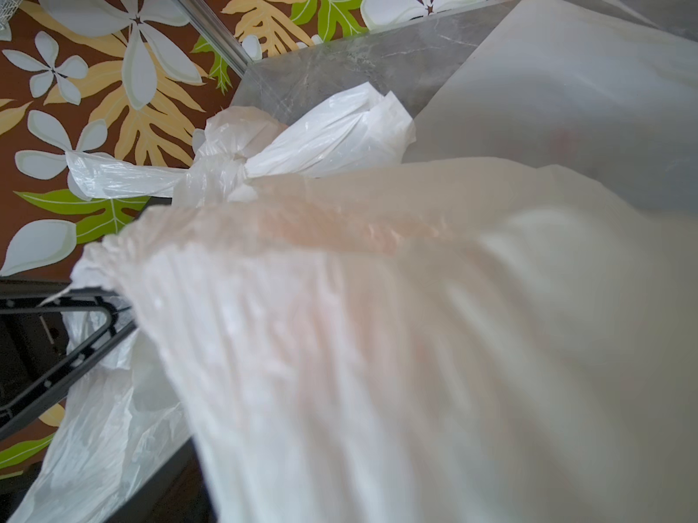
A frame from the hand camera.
Would you say the plastic bag at 103,451 is left or right of the gripper?
Answer:
left
Gripper-frame vertical error to the plastic bag at 103,451? (Unit: cm) Leave out the unit. Use signs: + is down.
Answer:
5.1
What's the forward offset of the plastic bag at 103,451 from the fingertips along the tool axis? (Unit: cm) Leave out the unit.
Answer:
2.4
